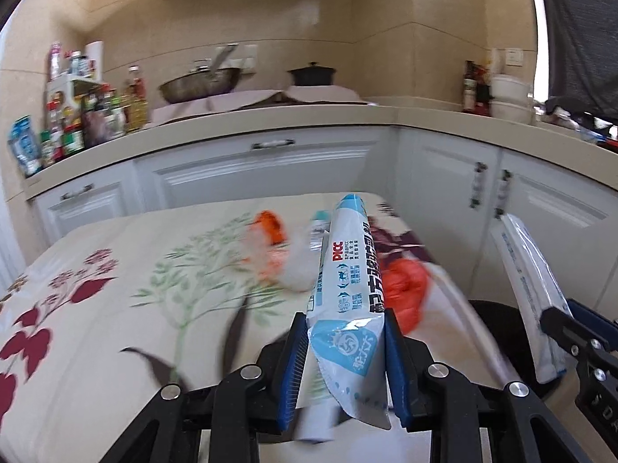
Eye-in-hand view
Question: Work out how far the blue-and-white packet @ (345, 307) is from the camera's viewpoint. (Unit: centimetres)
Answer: It's roughly 11 centimetres from the lens.

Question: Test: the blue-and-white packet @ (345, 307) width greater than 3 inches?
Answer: No

